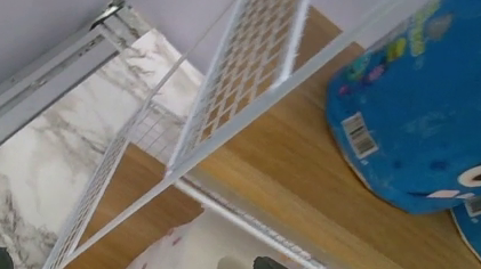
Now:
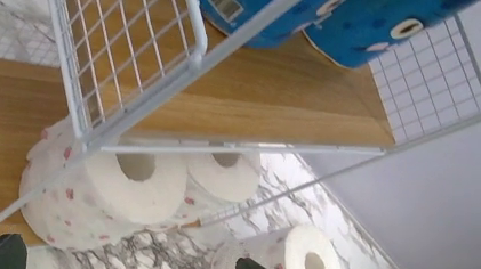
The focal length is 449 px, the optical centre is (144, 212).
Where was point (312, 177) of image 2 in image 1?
out of view
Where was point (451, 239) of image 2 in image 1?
out of view
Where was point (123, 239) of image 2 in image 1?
out of view
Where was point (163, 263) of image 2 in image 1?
out of view
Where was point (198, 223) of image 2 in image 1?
out of view
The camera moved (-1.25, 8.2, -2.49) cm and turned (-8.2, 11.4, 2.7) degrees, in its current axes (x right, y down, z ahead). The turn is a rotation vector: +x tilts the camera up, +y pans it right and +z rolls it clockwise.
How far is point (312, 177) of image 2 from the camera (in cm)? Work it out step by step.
Same point in image 1: out of view, so can't triangulate
Estimated depth ≈ 76.7 cm
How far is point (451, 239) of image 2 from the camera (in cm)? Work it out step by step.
Same point in image 1: out of view, so can't triangulate
Estimated depth ≈ 77.2 cm
